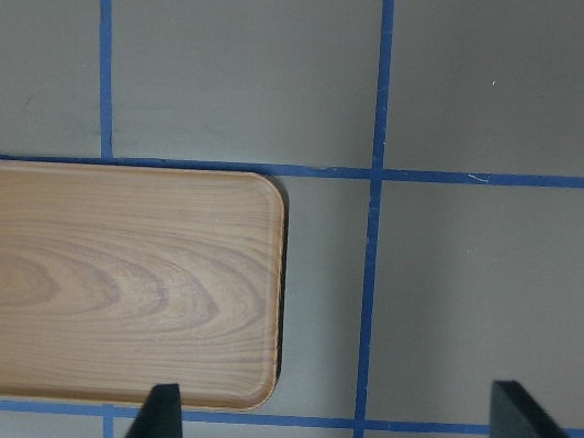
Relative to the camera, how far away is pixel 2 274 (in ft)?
1.558

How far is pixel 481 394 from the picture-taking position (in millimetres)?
487

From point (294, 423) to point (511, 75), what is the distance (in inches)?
14.85

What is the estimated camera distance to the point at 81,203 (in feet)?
1.524

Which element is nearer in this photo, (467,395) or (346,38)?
(346,38)

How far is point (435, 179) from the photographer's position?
1.500 ft

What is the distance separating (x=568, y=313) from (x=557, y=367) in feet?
0.175

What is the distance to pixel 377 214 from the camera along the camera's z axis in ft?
1.519

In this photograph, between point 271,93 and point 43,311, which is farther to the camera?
point 43,311

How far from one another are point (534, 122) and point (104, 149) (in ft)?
1.257

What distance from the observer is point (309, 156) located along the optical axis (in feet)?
1.496

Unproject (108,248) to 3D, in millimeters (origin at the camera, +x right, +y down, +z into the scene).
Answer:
(-169, 27, 470)

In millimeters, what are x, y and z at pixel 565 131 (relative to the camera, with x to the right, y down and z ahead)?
(242, -78, 449)

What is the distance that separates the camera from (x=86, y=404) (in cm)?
49.5

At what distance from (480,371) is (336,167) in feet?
0.779

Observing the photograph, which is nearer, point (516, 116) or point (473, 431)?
point (516, 116)

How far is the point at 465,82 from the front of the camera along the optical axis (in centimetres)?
44.4

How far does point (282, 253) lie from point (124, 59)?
22.1cm

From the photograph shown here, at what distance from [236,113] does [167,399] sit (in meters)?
0.345

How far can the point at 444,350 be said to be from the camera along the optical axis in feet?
1.579

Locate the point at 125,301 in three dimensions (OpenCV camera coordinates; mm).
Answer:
(-155, 77, 477)
